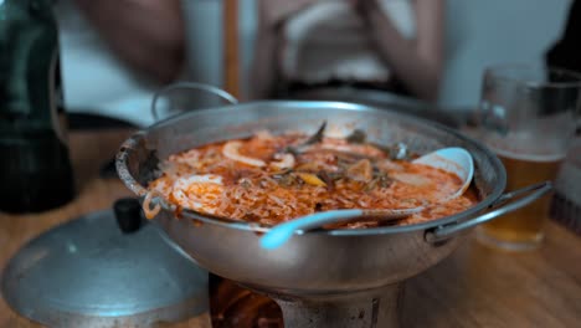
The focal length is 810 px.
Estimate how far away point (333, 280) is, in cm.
57.9
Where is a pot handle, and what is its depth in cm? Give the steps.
Position in the image: (497, 210)
Opposite edges: (426, 240), (551, 184)
Size in the image = √((551 - 426)² + (240 - 184)²) = 137 px
Physical size ≈ 10.2 cm
Depth = focal length × physical size / size in the image = 810 × 10.2 / 137 = 60.3 cm
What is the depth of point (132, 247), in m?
0.774
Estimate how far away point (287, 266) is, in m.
0.569
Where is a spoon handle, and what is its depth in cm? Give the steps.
Position in the image: (323, 220)
Opposite edges: (262, 236), (420, 208)
Size in the image = √((420 - 262)² + (236 - 208)²) = 160 px
Physical size ≈ 10.8 cm
Depth = focal length × physical size / size in the image = 810 × 10.8 / 160 = 54.7 cm
